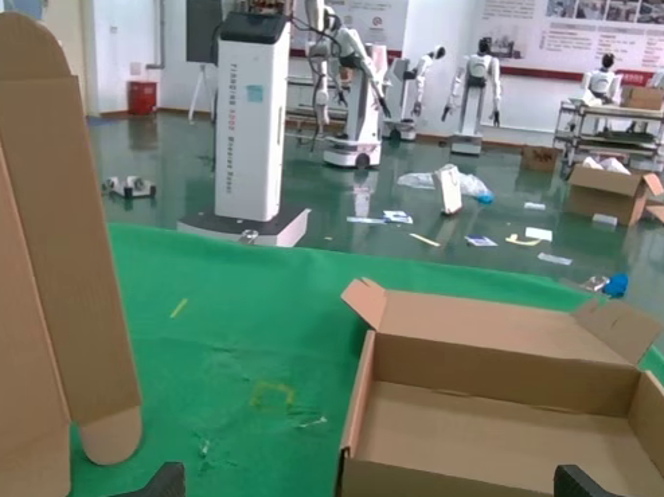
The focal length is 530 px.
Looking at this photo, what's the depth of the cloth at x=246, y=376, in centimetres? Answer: Roughly 48.8cm.
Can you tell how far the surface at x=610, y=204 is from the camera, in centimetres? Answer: Roughly 393.1cm.
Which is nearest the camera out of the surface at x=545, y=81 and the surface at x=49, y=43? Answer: The surface at x=49, y=43.
